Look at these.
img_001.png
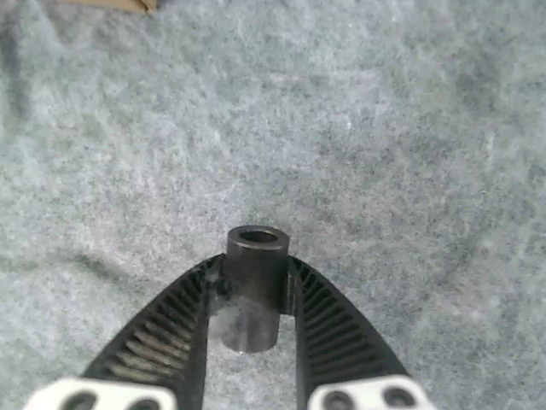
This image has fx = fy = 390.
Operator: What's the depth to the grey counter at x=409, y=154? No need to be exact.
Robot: 14 centimeters or so.
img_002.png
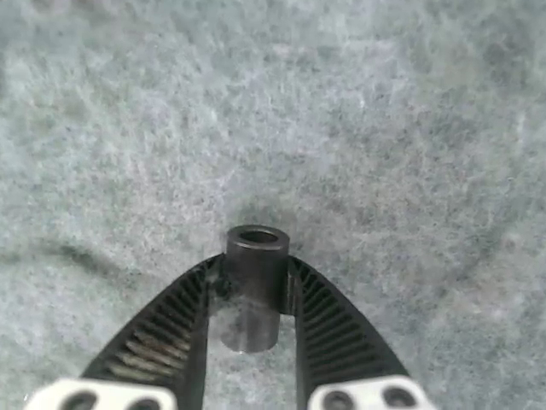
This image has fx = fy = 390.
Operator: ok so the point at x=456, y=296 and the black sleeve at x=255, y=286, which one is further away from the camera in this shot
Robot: Probably the point at x=456, y=296.
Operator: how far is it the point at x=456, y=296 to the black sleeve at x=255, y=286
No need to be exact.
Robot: The distance is about 7 centimeters.
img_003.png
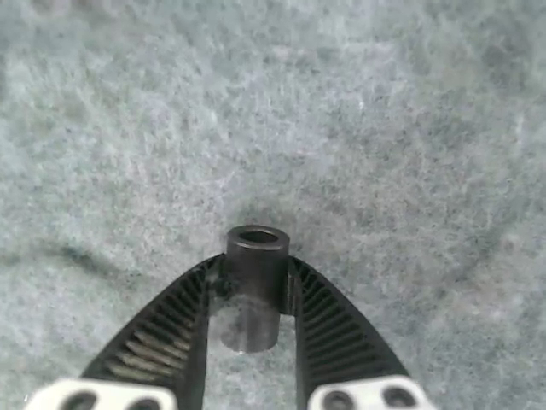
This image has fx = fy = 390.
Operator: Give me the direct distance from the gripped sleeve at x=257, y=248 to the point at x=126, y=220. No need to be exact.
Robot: Close to 5 centimeters.
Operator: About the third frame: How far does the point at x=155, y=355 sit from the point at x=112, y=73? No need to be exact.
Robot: Estimated: 8 centimeters.
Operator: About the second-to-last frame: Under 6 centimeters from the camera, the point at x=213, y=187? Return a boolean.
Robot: false
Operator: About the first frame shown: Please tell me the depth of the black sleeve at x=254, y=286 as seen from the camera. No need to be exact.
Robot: That's 12 centimeters.
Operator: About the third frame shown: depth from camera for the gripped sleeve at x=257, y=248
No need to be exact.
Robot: Depth: 11 centimeters.
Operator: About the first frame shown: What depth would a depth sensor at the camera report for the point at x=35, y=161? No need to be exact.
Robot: The depth is 14 centimeters.
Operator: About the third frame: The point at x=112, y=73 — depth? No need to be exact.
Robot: Somewhere near 12 centimeters.
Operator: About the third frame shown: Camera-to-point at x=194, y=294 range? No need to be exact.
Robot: 11 centimeters, roughly.
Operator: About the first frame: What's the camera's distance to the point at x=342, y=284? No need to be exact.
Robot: 15 centimeters, roughly.
